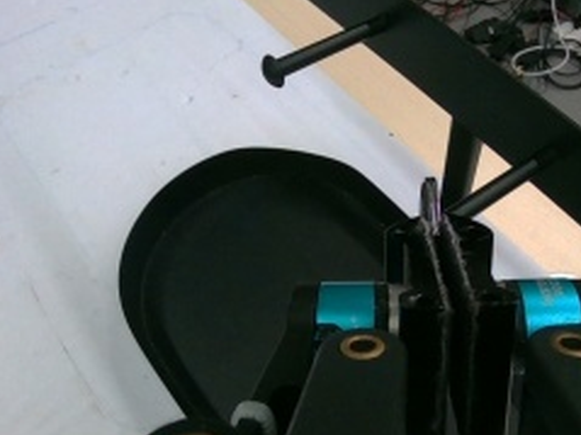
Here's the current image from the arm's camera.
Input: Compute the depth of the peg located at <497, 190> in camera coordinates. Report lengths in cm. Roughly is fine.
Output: It's roughly 11 centimetres from the lens.
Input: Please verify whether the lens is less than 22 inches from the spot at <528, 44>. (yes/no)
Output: no
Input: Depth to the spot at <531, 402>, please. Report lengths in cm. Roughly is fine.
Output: Estimated at 7 centimetres.
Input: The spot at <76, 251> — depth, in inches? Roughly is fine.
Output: 14 inches or so.
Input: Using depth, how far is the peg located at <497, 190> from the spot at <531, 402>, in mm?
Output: Around 50 millimetres, point to point.
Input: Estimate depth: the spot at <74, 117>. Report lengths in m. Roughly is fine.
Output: 0.41 metres, roughly.
